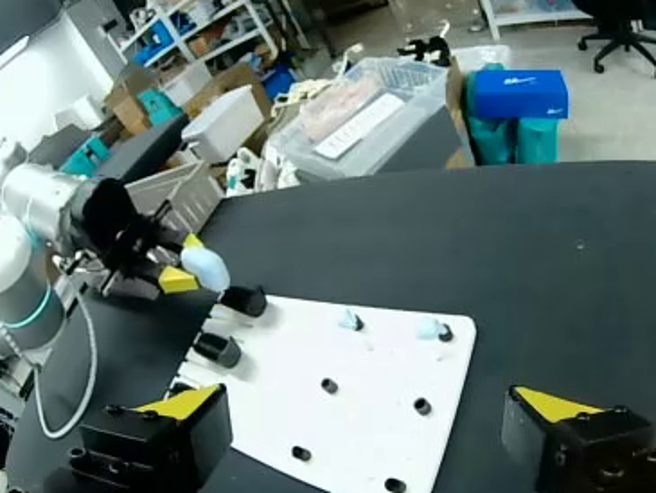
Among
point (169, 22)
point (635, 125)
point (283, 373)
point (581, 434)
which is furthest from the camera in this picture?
point (169, 22)

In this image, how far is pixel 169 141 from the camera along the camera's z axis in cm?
146.3

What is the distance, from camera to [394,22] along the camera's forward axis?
374.6 centimetres

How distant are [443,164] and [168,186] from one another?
1.962 ft

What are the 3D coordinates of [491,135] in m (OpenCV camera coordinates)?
(0.579, -0.403, 1.231)

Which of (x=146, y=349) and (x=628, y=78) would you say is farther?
(x=628, y=78)

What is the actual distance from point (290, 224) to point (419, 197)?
0.568ft

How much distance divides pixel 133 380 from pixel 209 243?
0.235 m

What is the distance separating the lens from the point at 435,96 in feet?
2.421

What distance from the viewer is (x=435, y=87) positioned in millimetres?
713

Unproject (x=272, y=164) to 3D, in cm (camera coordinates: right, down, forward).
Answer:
(-16.9, -24.3, 110.8)

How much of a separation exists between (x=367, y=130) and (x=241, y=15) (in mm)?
3236

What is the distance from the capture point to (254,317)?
0.392 m

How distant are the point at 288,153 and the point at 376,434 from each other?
0.637 meters

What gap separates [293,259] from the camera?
17.34 inches

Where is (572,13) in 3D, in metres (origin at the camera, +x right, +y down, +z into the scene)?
(1.746, -1.757, 1.978)

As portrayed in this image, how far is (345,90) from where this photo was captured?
0.902 metres

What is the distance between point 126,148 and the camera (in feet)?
5.487

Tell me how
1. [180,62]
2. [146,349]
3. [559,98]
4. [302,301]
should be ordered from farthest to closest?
1. [180,62]
2. [559,98]
3. [146,349]
4. [302,301]

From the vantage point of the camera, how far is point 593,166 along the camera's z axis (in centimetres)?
31.9

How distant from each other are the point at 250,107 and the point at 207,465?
200.0 centimetres

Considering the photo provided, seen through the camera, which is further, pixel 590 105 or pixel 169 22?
pixel 169 22

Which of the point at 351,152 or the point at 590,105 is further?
the point at 590,105
